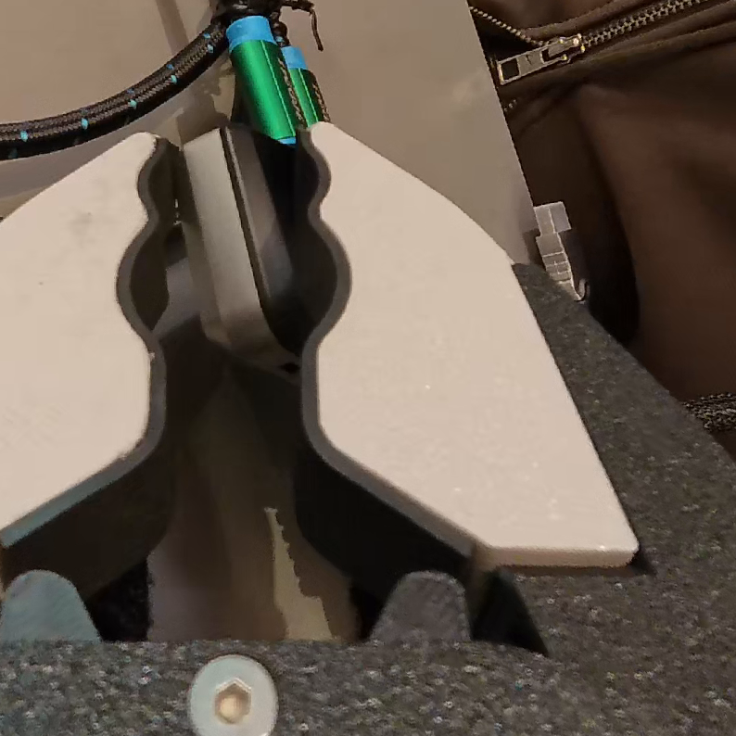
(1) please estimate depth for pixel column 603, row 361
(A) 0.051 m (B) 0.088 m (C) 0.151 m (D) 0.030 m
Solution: (B)
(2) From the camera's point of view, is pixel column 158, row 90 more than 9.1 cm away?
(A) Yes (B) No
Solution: (A)
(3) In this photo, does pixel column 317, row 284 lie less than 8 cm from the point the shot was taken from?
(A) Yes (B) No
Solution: (B)
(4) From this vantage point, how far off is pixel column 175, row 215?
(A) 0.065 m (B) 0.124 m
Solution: (B)
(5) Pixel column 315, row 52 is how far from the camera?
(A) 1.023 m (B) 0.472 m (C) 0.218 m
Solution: (C)
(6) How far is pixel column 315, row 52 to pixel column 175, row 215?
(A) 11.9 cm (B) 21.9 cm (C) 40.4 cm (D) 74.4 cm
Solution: (A)
